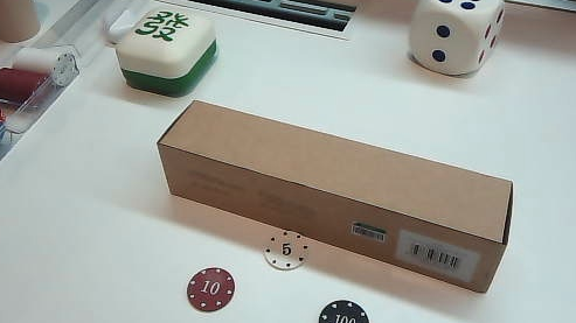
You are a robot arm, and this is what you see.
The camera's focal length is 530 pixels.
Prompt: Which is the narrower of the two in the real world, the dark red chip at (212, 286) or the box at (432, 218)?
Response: dark red chip

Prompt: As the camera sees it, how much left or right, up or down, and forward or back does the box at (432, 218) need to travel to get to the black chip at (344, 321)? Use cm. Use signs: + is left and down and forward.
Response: (6.5, 8.2, 1.5)

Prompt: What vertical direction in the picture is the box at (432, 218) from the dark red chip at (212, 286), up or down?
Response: up

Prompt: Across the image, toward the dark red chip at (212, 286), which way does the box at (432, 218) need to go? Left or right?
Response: left

